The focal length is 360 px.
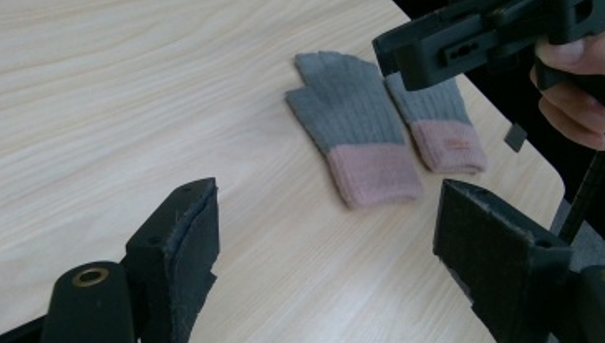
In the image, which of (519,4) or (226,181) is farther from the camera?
(226,181)

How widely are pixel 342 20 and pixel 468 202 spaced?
1.151 feet

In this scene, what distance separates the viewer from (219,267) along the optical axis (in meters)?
0.22

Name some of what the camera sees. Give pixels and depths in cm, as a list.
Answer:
- gloves (357, 135): 30.4 cm

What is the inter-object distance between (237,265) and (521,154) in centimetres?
35.8

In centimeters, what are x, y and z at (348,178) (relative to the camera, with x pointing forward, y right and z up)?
(27.2, 3.5, -0.5)

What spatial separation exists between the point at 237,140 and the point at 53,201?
12.3 cm

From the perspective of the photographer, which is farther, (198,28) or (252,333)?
(198,28)

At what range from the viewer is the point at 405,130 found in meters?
0.35

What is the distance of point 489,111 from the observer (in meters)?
0.43

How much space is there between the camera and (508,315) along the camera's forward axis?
0.245ft

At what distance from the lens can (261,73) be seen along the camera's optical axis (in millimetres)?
310

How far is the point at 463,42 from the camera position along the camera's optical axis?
16.9cm

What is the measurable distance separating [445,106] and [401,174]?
0.404 ft

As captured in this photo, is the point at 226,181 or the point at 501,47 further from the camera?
the point at 226,181

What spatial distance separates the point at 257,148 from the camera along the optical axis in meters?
0.27

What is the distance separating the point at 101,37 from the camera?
0.26 meters

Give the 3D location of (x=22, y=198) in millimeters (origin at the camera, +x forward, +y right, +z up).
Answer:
(195, -155, -15)
